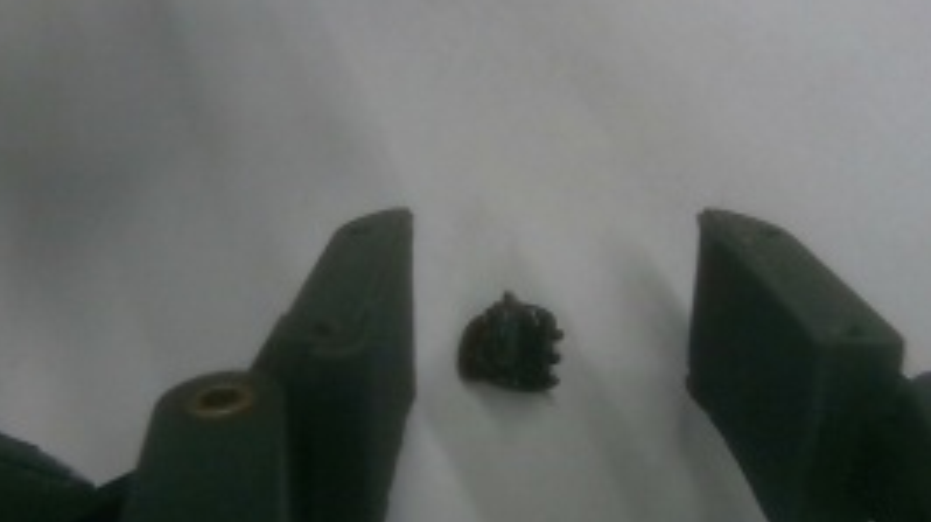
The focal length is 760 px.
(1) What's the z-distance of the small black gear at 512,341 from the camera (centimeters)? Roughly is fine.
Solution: 12
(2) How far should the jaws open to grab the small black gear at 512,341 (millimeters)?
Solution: 14
